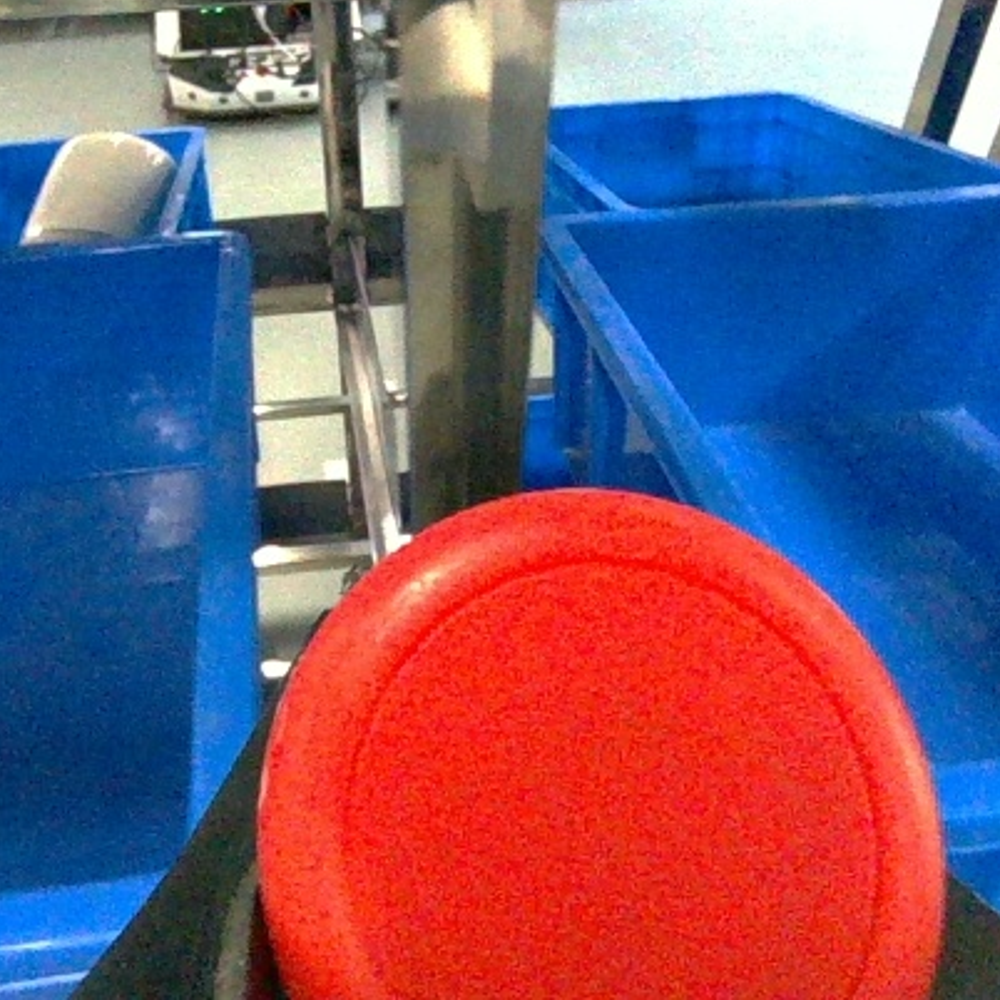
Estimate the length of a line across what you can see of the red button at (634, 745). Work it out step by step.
Real size ≈ 4.1 cm
Edge pixels: (267, 745), (921, 745)
Apparent size = 921 - 267 = 654 px
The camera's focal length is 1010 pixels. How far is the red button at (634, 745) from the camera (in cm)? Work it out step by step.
Distance from the camera = focal length × real size / apparent size = 1010 × 4.1 / 654 = 6.3 cm
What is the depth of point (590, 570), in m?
0.063
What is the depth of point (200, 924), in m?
0.064
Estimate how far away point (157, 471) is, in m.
0.721
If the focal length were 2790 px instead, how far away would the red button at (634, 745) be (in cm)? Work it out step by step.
Distance from the camera = focal length × real size / apparent size = 2790 × 4.1 / 654 = 17.5 cm
